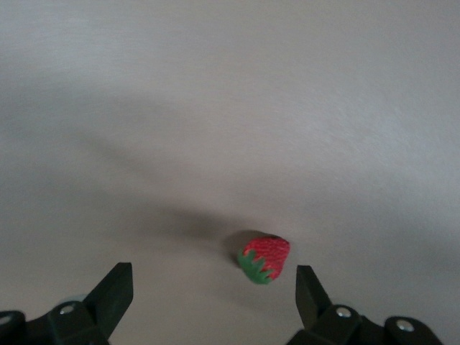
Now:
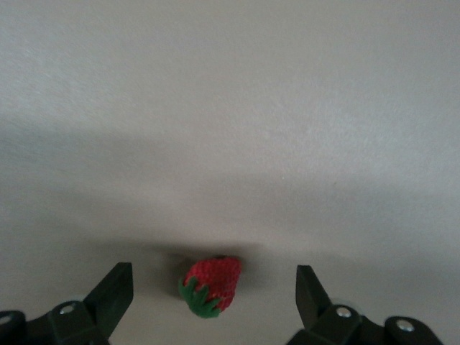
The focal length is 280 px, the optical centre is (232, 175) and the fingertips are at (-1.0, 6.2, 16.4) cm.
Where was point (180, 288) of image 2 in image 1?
[240, 257]
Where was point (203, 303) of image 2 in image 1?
[259, 272]
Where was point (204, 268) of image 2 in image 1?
[260, 244]
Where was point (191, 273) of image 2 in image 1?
[250, 246]
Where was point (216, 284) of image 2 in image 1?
[271, 258]
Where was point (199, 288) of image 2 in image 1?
[257, 259]
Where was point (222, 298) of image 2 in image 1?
[273, 270]
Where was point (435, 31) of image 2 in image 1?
out of view
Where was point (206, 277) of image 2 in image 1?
[263, 251]
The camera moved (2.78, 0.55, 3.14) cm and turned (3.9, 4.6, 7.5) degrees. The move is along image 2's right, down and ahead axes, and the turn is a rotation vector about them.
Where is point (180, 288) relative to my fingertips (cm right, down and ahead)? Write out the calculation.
Same point in image 1: (240, 257)
Lens distortion: small
Corrected for the turn = (240, 257) rotated by (-3.9, -4.6, -7.5) degrees = (230, 278)
Shift in x = 230 - 180 = 50 px
Pixels from centre = 230 - 232 = -2 px
Depth = (focal length × move right - pixels from centre × move ahead) / shift = (280 × 2.78 - (-2) × 3.14) / 50 = (778.4 - (-6.28)) / 50 = 784.68 / 50 = 15.7 cm
Right of the camera = (x - centre x) × depth / focal length = (180 - 232) × 15.7 / 280 = -2.9 cm
Down from the camera = (y - centre y) × depth / focal length = (288 - 175) × 15.7 / 280 = 6.3 cm
From the fingertips = (right, down, depth) - fingertips = (-2.9, 6.3, 15.7) - (-1.0, 6.2, 16.4) = (-1.9, 0.1, -0.7) cm
Is that point where the fingertips would close? yes
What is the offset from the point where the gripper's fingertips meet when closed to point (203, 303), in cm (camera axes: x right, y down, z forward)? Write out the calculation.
Same point in image 1: (259, 272)
Lens distortion: small
Corrected for the turn = (259, 272) rotated by (-3.9, -4.6, -7.5) degrees = (251, 290)
Shift in x = 251 - 203 = 48 px
Pixels from centre = 251 - 232 = 19 px
Depth = (focal length × move right - pixels from centre × move ahead) / shift = (280 × 2.78 - 19 × 3.14) / 48 = (778.4 - 59.66) / 48 = 718.74 / 48 = 15.0 cm
Right of the camera = (x - centre x) × depth / focal length = (203 - 232) × 15.0 / 280 = -1.6 cm
Down from the camera = (y - centre y) × depth / focal length = (303 - 175) × 15.0 / 280 = 6.9 cm
From the fingertips = (right, down, depth) - fingertips = (-1.6, 6.9, 15.0) - (-1.0, 6.2, 16.4) = (-0.6, 0.7, -1.4) cm
Is that point where the fingertips would close? yes
